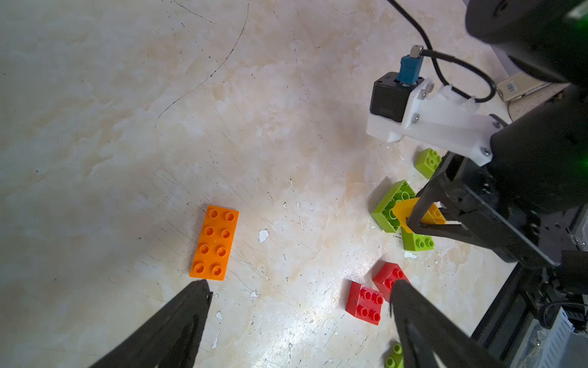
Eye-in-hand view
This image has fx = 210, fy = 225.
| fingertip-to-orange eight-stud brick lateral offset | left 8.0 centimetres |
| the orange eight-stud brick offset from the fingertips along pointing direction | 9.0 centimetres |
